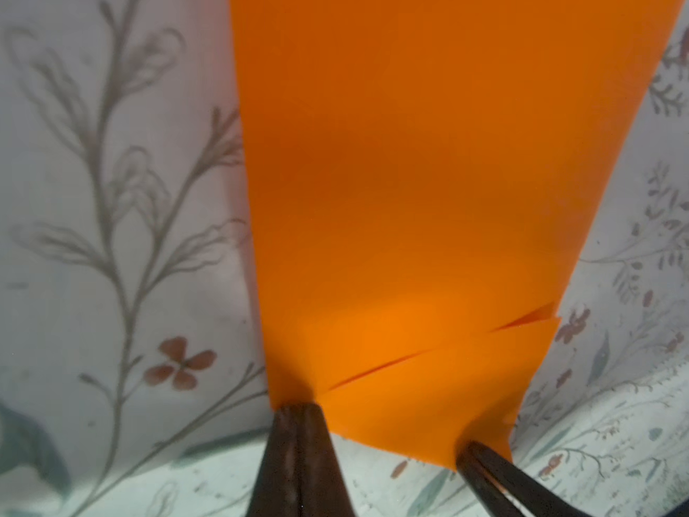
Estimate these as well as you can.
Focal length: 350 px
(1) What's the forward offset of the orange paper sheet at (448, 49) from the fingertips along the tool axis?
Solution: 0.017 meters or so.
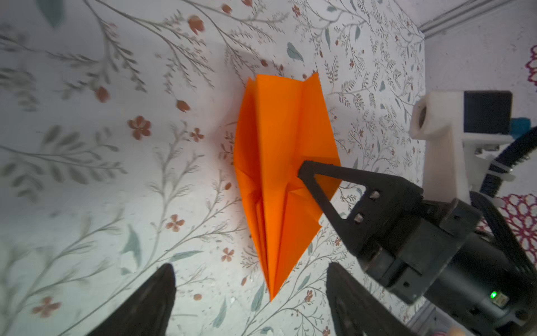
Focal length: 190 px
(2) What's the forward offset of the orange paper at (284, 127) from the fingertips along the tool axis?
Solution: 0.115 meters or so.
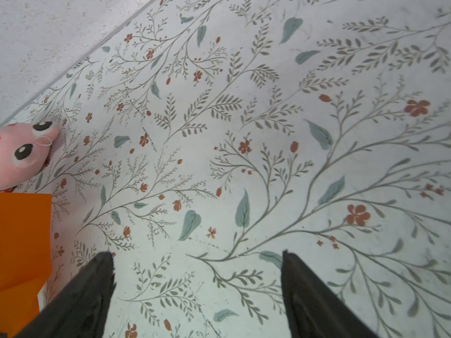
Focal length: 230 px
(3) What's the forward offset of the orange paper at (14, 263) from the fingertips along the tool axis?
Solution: 0.117 meters or so.
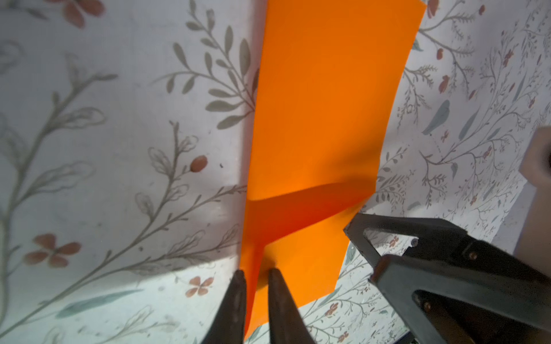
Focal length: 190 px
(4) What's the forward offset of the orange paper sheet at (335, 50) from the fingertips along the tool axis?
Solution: 0.040 meters or so.
